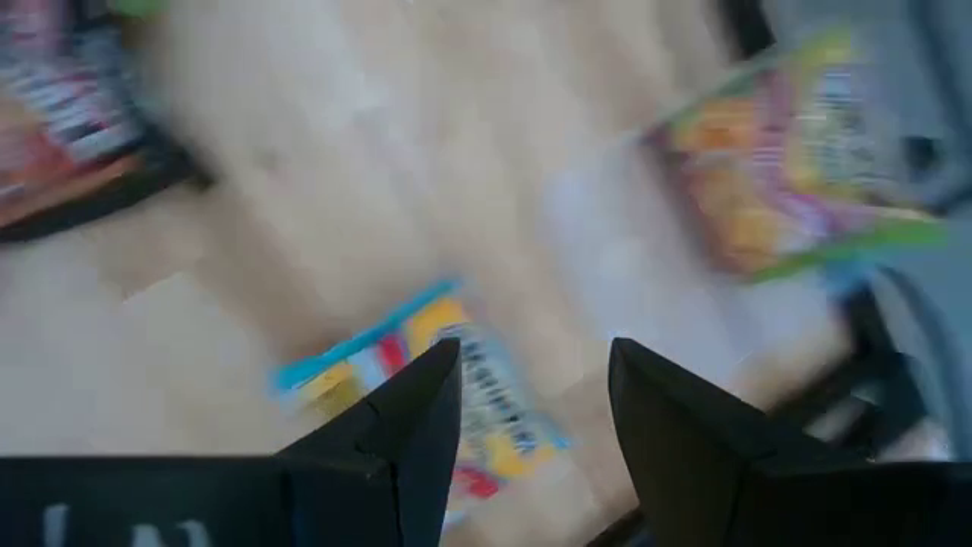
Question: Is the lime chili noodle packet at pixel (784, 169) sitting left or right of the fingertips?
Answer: right

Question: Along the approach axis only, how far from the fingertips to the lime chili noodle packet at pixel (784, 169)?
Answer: approx. 18.6 cm

